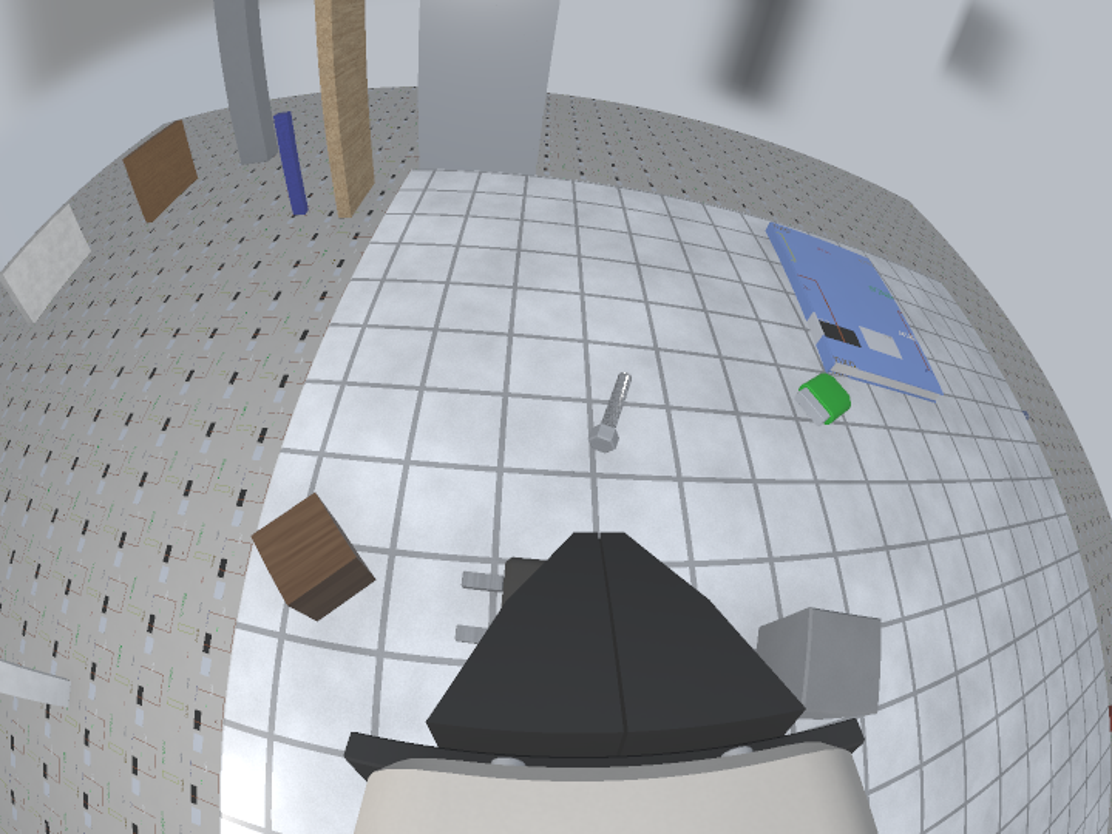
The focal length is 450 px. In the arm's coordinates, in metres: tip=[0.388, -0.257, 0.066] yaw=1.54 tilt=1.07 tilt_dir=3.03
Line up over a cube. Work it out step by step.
Cube: pixel (311, 559)
Going straight down, the gripper lands at: (568, 589)
Offset right in the picture ≈ -0.095 m
Offset up in the picture ≈ -0.005 m (measured parallel to the ground, though from here the point appears above the landing spot)
Picture right, in the arm's axes = (cos(yaw), sin(yaw)) = (cos(1.54), sin(1.54)) = (0.031, 1.000)
Picture up, in the arm's axes = (-sin(yaw), cos(yaw)) = (-1.000, 0.031)
Move = offset right × picture right + offset up × picture up = -0.095 × (0.031, 1.000) + (-0.005) × (-1.000, 0.031) = (0.002, -0.095) m
Goal = tip + move = (0.388, -0.257) + (0.002, -0.095) = (0.390, -0.352) m
Distance to move = √(0.002² + (-0.095)²) = 0.095 m
Lined up to begin with (within 0.02 m)? 0.095 ≥ 0.02, so no
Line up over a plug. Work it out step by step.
Plug: pixel (823, 399)
Going straight down, the gripper lands at: (568, 589)
Offset right in the picture ≈ 0.164 m
Offset up in the picture ≈ 0.117 m
Picture right, in the arm's axes = (cos(yaw), sin(yaw)) = (cos(1.54), sin(1.54)) = (0.031, 1.000)
Picture up, in the arm's axes = (-sin(yaw), cos(yaw)) = (-1.000, 0.031)
Move = offset right × picture right + offset up × picture up = 0.164 × (0.031, 1.000) + 0.117 × (-1.000, 0.031) = (-0.112, 0.168) m
Goal = tip + move = (0.388, -0.257) + (-0.112, 0.168) = (0.276, -0.089) m
Distance to move = √((-0.112)² + 0.168²) = 0.202 m
Lined up to begin with (within 0.02 m)? 0.202 ≥ 0.02, so no
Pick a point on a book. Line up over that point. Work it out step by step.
Book: pixel (853, 315)
Going straight down, the gripper lands at: (568, 589)
Offset right in the picture ≈ 0.242 m
Offset up in the picture ≈ 0.217 m
Picture right, in the arm's axes = (cos(yaw), sin(yaw)) = (cos(1.54), sin(1.54)) = (0.031, 1.000)
Picture up, in the arm's axes = (-sin(yaw), cos(yaw)) = (-1.000, 0.031)
Move = offset right × picture right + offset up × picture up = 0.242 × (0.031, 1.000) + 0.217 × (-1.000, 0.031) = (-0.209, 0.249) m
Goal = tip + move = (0.388, -0.257) + (-0.209, 0.249) = (0.179, -0.008) m
Distance to move = √((-0.209)² + 0.249²) = 0.325 m
Lined up to begin with (within 0.02 m)? 0.325 ≥ 0.02, so no
